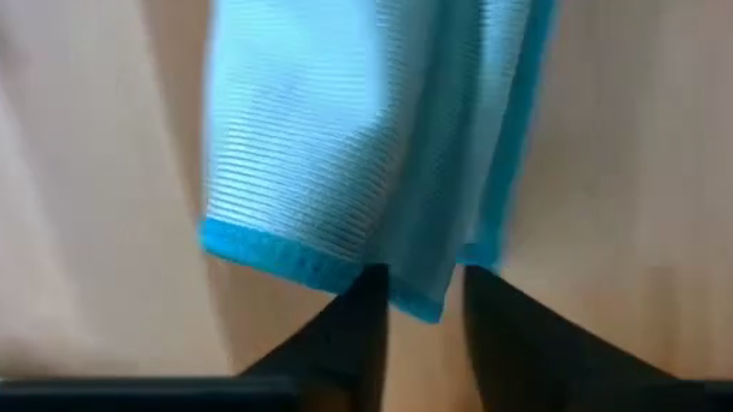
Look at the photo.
(1) I want to know how far the spot at column 237, row 24 is from the camera. Give it in inches.
Solution: Roughly 3.9 in from the viewpoint.
(2) the spot at column 160, row 153 further from lens than the spot at column 292, row 411
(Y/N)
Solution: Y
(3) Is the camera more than 2 in away from the spot at column 525, row 138? (Y/N)
Solution: Y
(4) depth of the spot at column 491, row 164
Give it in inches.
Solution: Looks like 5.1 in.
(5) Need depth of the spot at column 582, row 162 from the camera. Give it in inches.
Solution: Roughly 5.0 in from the viewpoint.
(6) Estimate how far from the lens the spot at column 630, row 244 is. Give it in inches.
Solution: 5.3 in from the camera.
(7) Distance of the spot at column 582, row 162 relative to the spot at column 491, row 164 (inches)?
Solution: About 1.0 in, straight-line.
